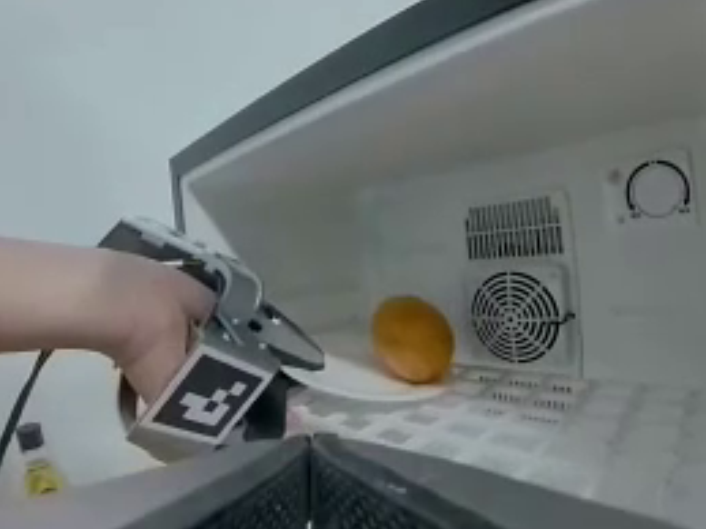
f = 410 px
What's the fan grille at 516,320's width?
7.9 cm
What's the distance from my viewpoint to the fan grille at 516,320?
31.6 cm
